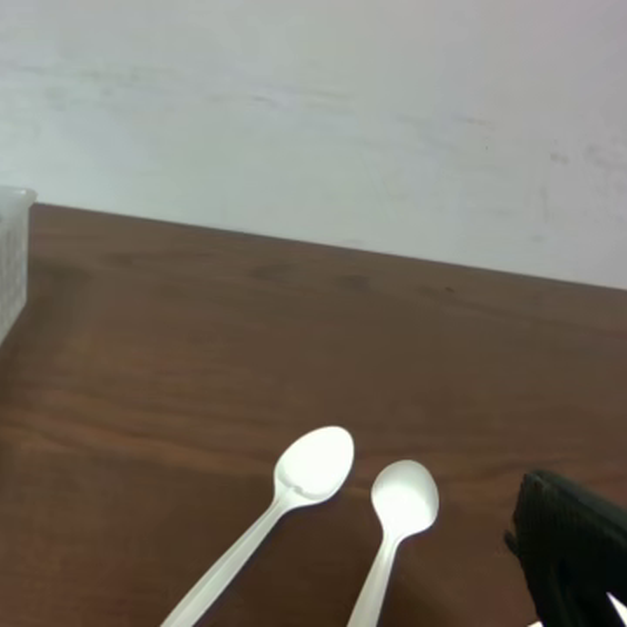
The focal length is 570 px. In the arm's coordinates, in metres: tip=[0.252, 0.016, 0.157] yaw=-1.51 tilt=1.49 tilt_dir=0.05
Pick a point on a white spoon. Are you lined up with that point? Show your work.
White spoon: pixel (316, 462)
Spot straight below the gripper: below the picture
Offset right in the picture ~ 0.060 m
Offset up in the picture ~ 0.174 m
Picture right, in the arm's axes = (cos(yaw), sin(yaw)) = (cos(-1.51), sin(-1.51)) = (0.061, -0.998)
Picture up, in the arm's axes = (-sin(yaw), cos(yaw)) = (0.998, 0.061)
Move = offset right * picture right + offset up * picture up = 0.060 * (0.061, -0.998) + 0.174 * (0.998, 0.061) = (0.177, -0.049) m
Goal = tip + move = (0.252, 0.016) + (0.177, -0.049) = (0.429, -0.033) m
Length of the move = sqrt(0.177**2 + (-0.049)**2) = 0.184 m
Lined up (within 0.02 m)? 0.184 >= 0.02, so no
